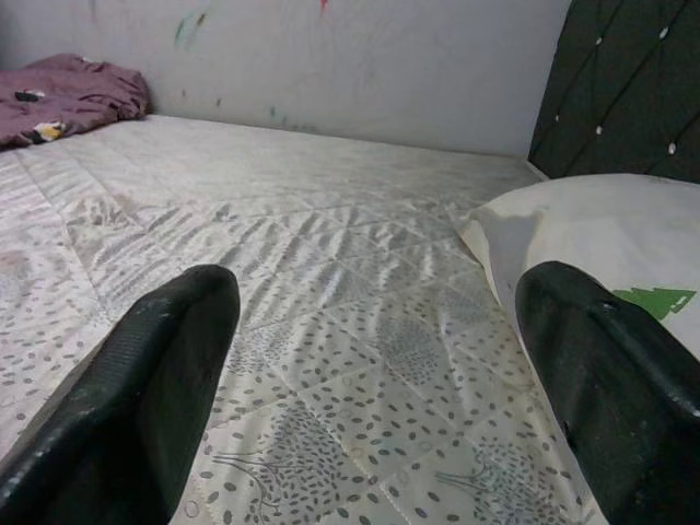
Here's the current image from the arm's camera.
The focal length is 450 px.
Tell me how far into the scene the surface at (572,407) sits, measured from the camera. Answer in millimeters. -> approx. 81 millimeters
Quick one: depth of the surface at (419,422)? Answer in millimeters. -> approx. 363 millimeters
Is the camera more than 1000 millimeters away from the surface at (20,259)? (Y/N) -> N
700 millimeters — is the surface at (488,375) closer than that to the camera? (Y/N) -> Y
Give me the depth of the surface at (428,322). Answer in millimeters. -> approx. 510 millimeters
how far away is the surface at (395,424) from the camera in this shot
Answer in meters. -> approx. 0.357 meters
